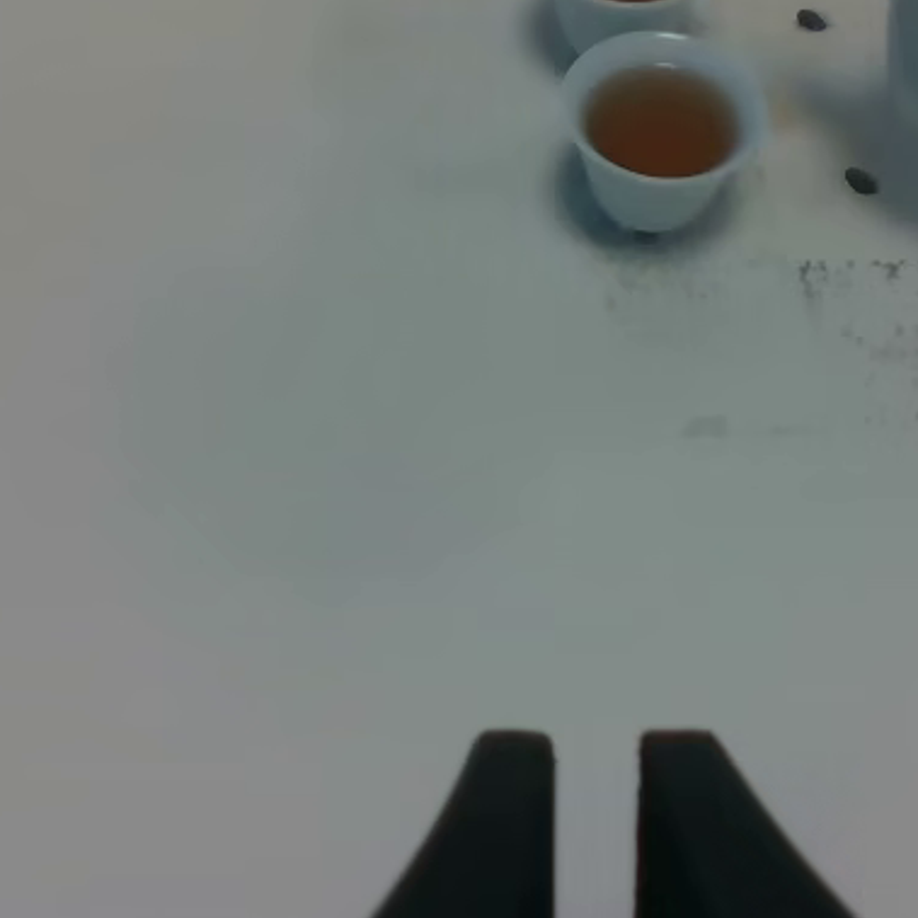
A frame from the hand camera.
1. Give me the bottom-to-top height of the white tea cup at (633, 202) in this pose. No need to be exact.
0.04m
